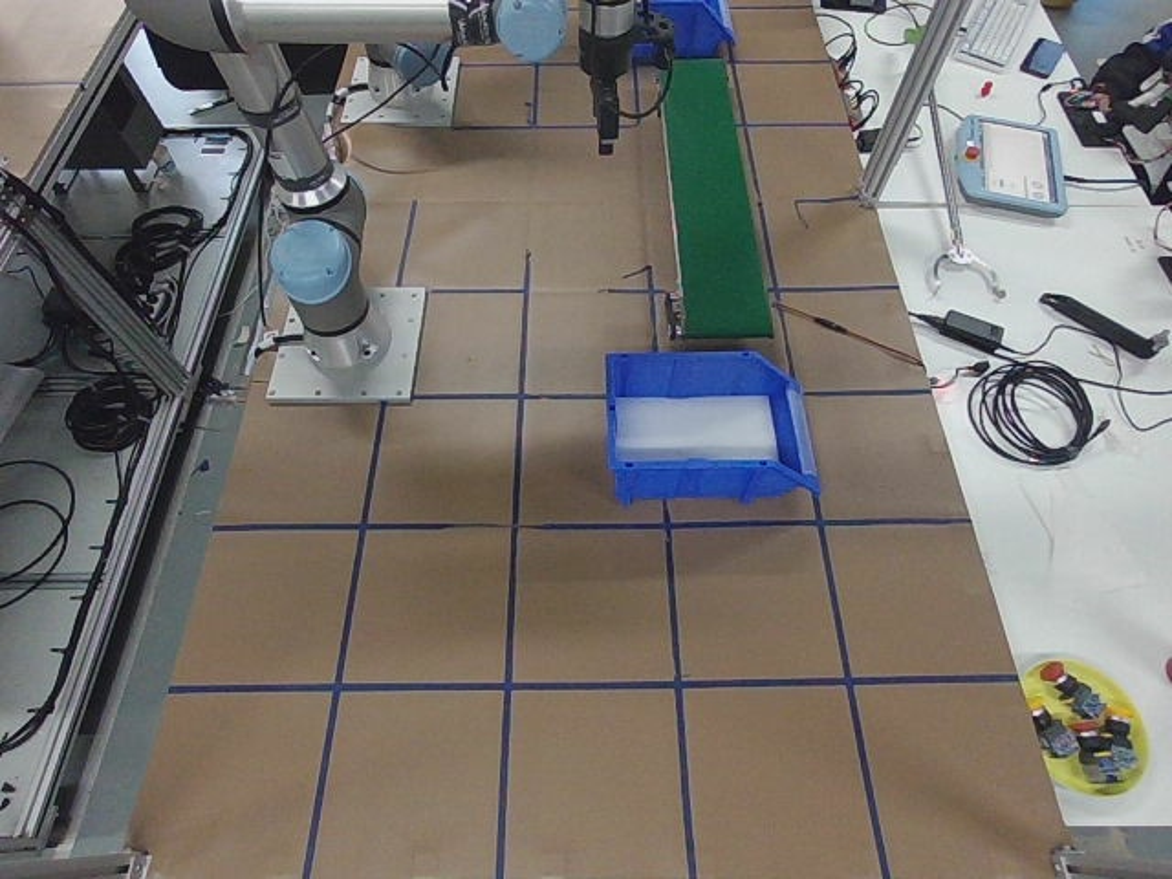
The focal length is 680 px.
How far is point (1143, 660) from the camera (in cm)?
102.5
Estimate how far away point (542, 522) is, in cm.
106.4
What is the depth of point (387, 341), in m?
1.208
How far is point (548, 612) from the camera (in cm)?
99.8
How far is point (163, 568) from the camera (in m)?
1.870
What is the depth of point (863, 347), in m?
1.224
